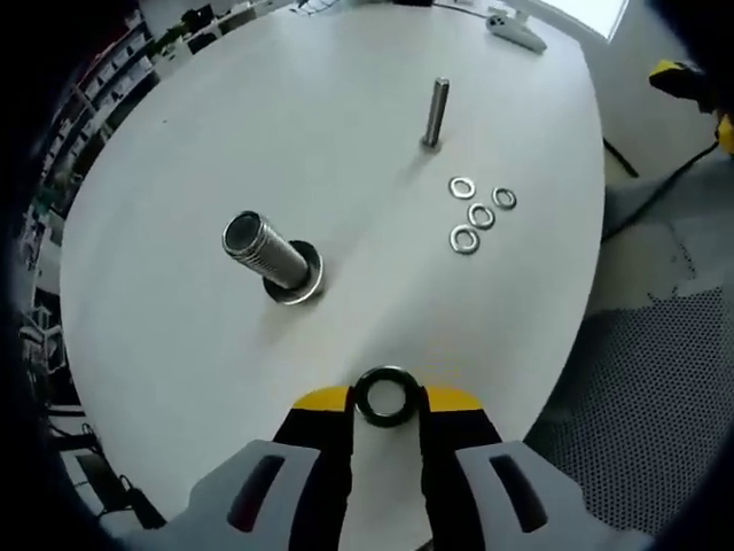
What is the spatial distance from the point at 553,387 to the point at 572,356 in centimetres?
2.6

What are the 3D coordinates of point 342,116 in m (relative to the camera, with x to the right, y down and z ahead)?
(-0.036, -0.142, 0.174)

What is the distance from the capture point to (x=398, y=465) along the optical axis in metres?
0.111

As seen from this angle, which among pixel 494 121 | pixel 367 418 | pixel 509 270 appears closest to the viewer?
pixel 367 418

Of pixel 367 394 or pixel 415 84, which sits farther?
pixel 415 84

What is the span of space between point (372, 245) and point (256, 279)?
0.077 m

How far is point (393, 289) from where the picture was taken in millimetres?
137

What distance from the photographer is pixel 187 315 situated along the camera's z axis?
0.439 feet

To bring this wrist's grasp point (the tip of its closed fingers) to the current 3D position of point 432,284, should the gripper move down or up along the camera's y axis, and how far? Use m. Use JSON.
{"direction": "up", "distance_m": 0.048}

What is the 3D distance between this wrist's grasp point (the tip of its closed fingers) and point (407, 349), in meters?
0.021

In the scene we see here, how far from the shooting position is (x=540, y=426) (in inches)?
4.48

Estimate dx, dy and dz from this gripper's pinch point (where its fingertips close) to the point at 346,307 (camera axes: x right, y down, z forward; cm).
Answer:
(-1.8, -3.5, 1.0)

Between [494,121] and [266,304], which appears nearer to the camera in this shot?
[266,304]

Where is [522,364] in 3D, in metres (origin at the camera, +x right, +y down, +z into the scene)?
(0.085, 0.051, 0.124)

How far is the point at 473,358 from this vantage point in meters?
0.126

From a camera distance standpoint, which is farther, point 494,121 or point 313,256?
point 494,121

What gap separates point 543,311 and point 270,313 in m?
0.171

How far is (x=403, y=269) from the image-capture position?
0.458 ft

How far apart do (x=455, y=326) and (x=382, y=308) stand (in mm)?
43

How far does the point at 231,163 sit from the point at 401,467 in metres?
0.264

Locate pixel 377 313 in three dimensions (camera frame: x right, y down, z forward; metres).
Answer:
(-0.003, 0.019, 0.133)

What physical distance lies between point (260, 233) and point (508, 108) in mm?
260

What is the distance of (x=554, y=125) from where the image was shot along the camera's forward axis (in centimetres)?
17.9

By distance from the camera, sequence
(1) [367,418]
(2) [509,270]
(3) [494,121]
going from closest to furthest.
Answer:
(1) [367,418] < (2) [509,270] < (3) [494,121]

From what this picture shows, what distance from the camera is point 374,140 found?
16.5 centimetres

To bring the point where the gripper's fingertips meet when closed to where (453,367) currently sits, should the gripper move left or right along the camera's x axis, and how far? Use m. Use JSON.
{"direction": "right", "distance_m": 0.042}

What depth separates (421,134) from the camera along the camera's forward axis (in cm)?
16.7
